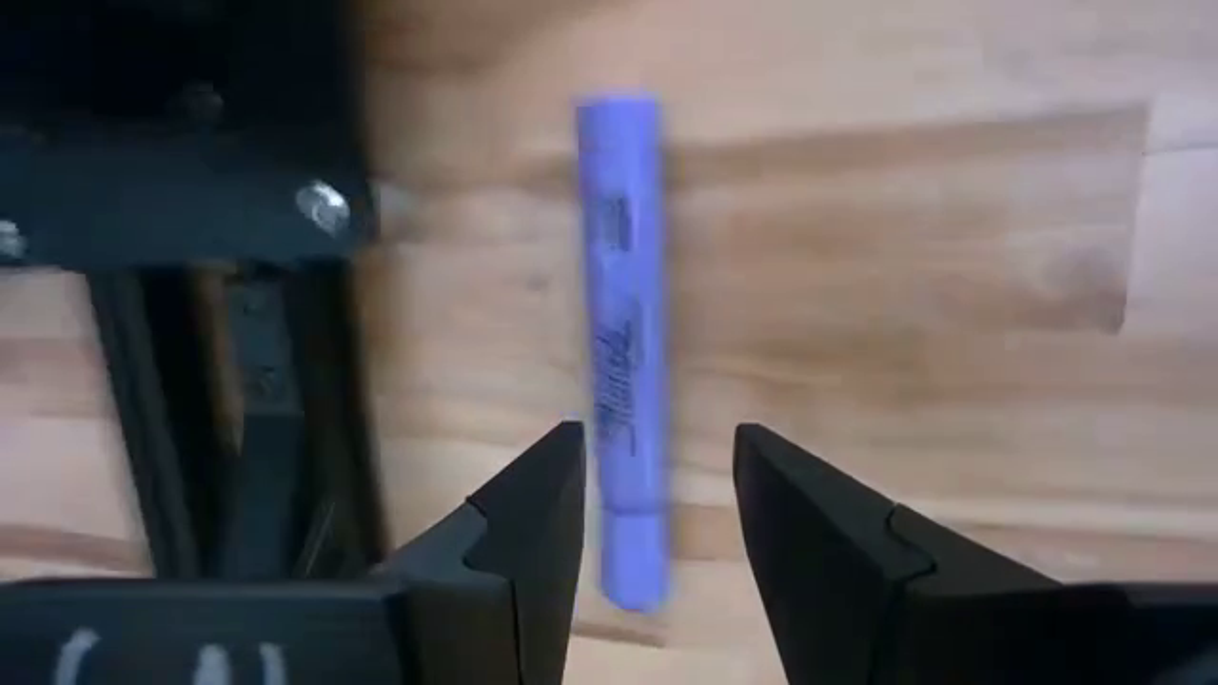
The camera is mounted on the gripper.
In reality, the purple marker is 1.7cm wide.
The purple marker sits 13.8cm from the camera.
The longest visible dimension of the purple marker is 11.8cm.
